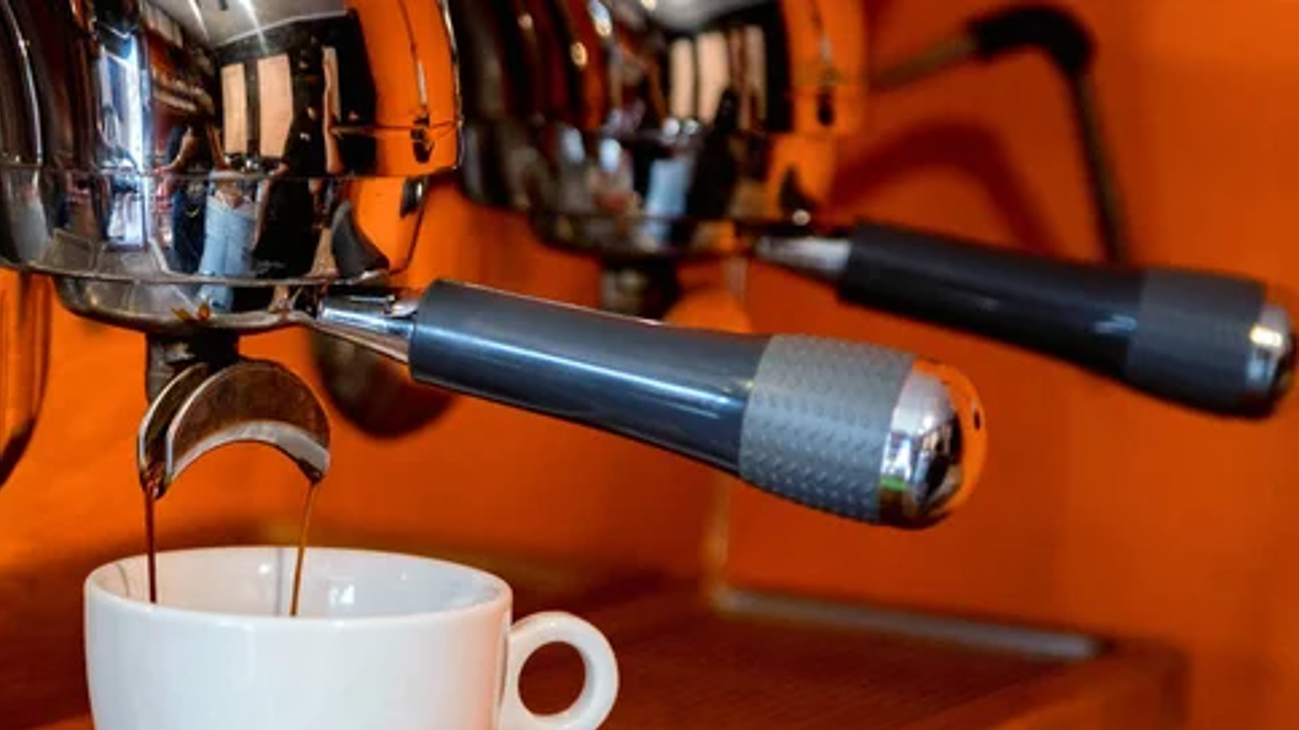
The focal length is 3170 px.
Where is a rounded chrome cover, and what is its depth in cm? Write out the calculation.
Location: (932, 446)
Edges: (913, 527), (948, 369)
Size in the image = √((948 − 913)² + (527 − 369)²) = 162 px
True size ≈ 3.1 cm
Depth = focal length × true size / size in the image = 3170 × 3.1 / 162 = 60.7 cm
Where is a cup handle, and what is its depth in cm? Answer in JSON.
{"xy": [591, 680], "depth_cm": 69.4}
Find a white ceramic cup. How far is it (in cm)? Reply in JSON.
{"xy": [312, 720], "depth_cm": 63.3}
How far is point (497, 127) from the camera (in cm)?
83.8
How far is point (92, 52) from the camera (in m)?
0.628
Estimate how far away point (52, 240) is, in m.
0.644
